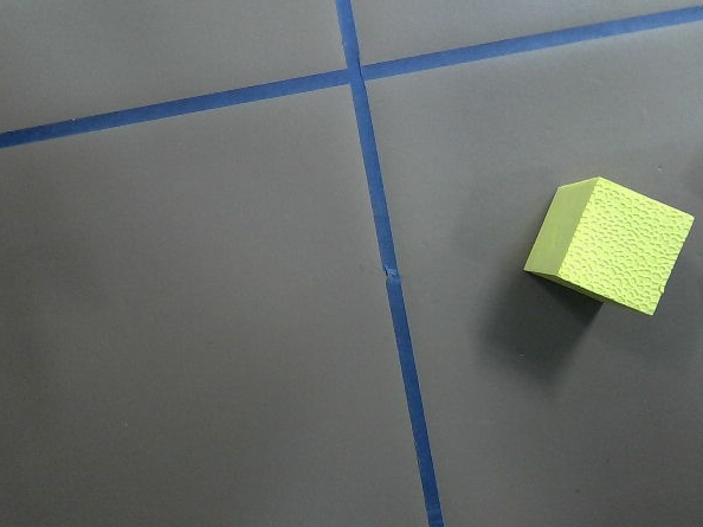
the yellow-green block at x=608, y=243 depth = 30.8cm
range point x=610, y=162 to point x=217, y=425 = 31.8cm
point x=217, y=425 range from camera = 37.2cm
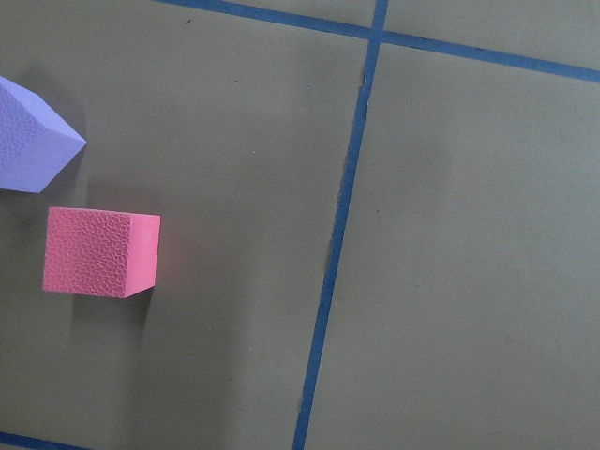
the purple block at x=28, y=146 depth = 31.2cm
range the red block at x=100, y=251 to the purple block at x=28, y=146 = 9.3cm
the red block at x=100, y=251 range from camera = 31.0cm
